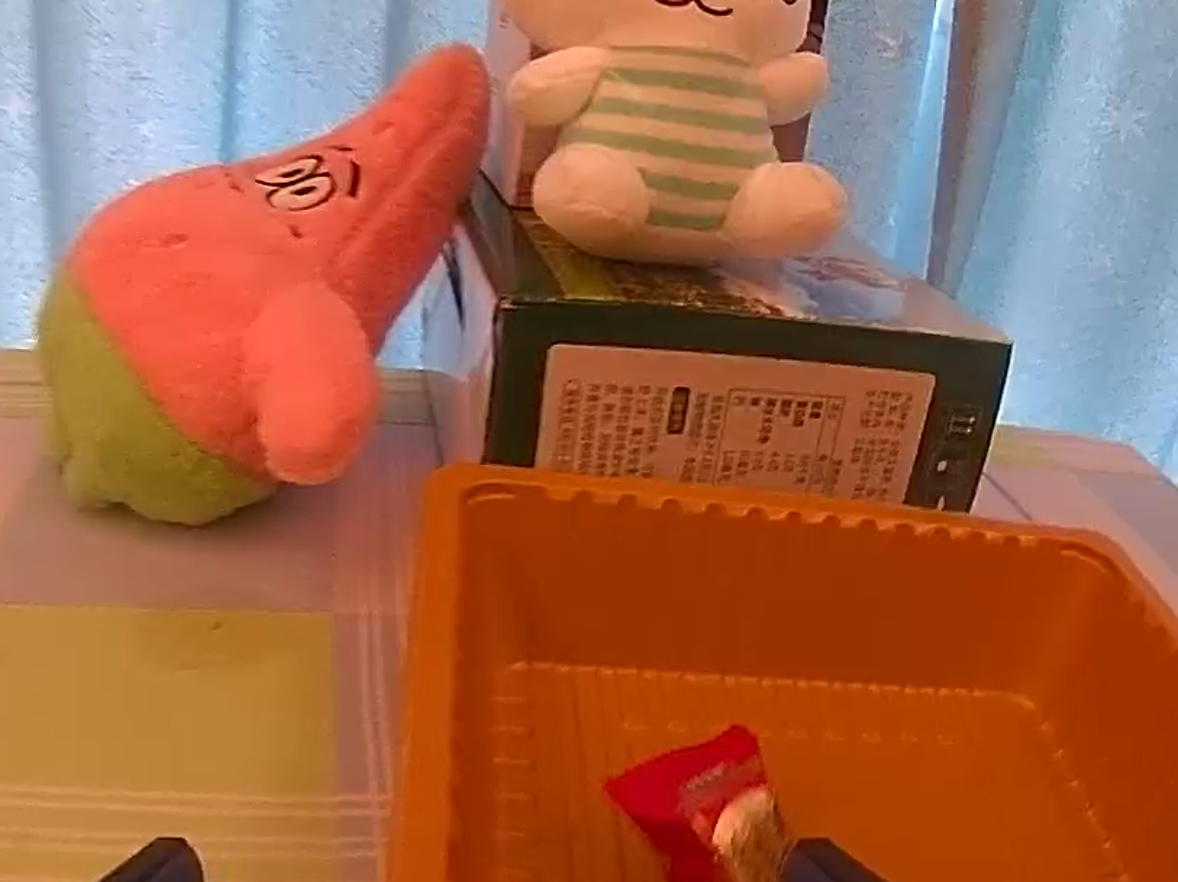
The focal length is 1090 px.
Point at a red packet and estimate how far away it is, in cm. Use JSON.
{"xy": [706, 811], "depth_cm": 27.2}
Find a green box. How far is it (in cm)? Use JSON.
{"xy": [826, 372], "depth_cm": 37.2}
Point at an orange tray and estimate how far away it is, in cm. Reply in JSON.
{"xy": [978, 706], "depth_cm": 38.8}
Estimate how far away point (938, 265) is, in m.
0.615
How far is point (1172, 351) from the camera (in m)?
0.651
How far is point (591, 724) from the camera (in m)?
0.361
